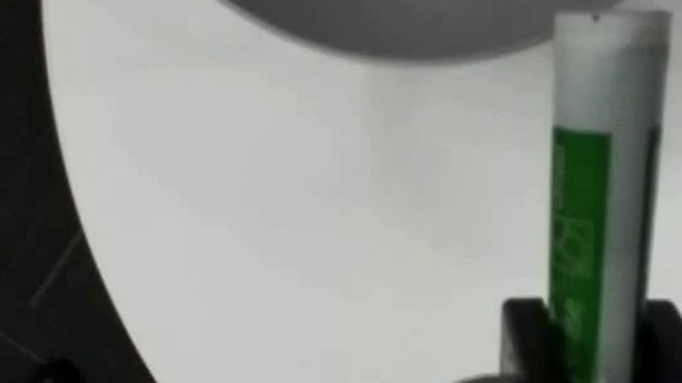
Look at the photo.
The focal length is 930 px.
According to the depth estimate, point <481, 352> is 37 cm from the camera.
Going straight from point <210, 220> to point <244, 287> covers 3 cm.
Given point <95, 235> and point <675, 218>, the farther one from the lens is point <95, 235>.
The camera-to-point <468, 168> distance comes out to 34 cm.
